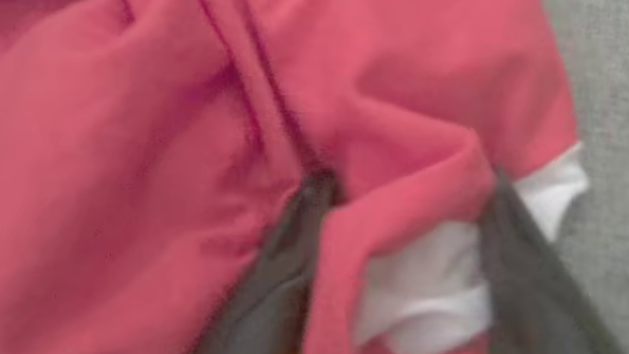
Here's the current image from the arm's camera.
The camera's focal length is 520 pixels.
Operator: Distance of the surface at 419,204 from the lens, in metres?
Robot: The depth is 0.082 m.
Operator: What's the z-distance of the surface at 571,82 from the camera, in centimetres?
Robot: It's roughly 10.3 cm from the lens.
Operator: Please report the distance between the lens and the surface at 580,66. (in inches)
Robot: Its depth is about 4.1 in.
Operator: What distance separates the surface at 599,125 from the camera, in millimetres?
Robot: Around 97 mm.
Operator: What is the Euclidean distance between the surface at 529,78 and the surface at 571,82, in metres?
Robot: Around 0.018 m, point to point.
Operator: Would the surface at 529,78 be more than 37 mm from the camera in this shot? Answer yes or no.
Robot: Yes.
